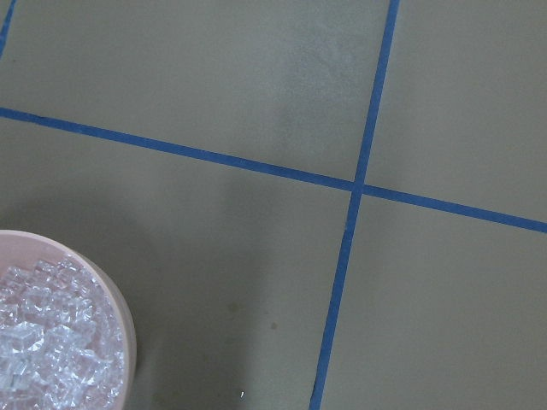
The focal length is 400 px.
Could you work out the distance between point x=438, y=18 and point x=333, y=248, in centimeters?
27 cm.
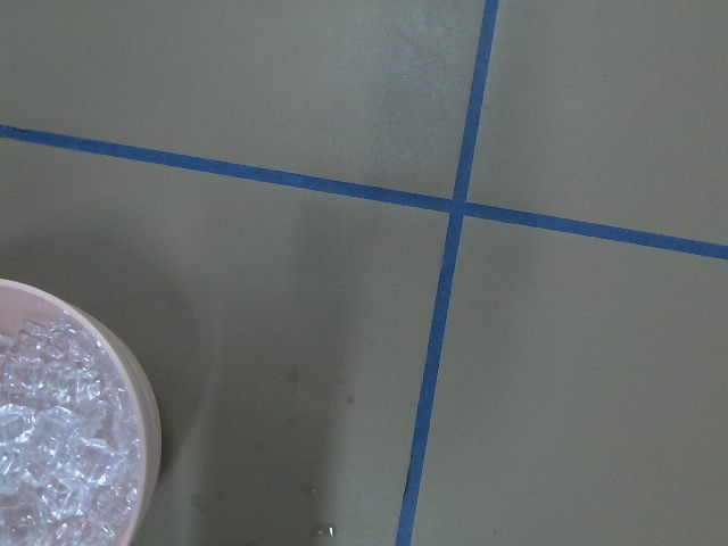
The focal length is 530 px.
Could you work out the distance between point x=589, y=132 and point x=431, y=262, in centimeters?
15 cm.
